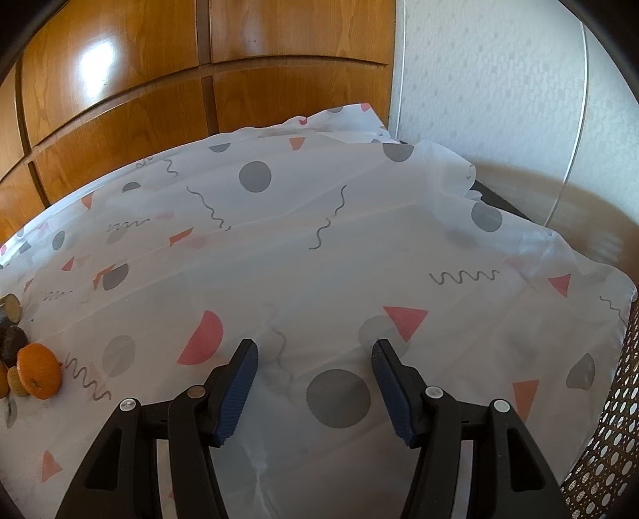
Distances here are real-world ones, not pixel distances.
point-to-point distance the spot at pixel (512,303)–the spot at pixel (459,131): 36.8 cm
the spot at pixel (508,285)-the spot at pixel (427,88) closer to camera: the spot at pixel (508,285)
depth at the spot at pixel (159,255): 17.9 cm
